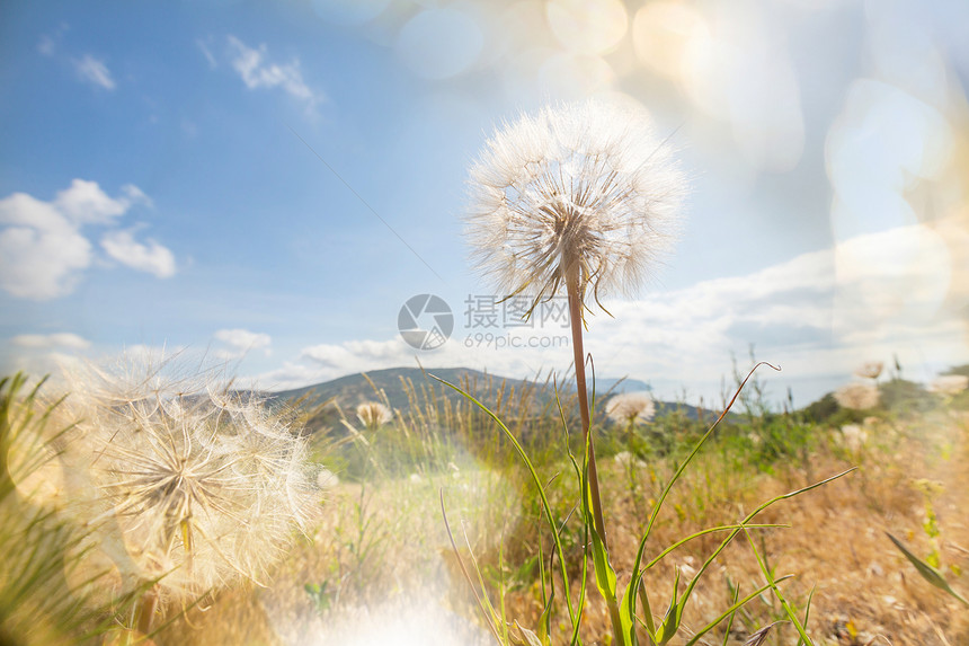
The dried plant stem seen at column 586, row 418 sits 0.17 m from the camera.
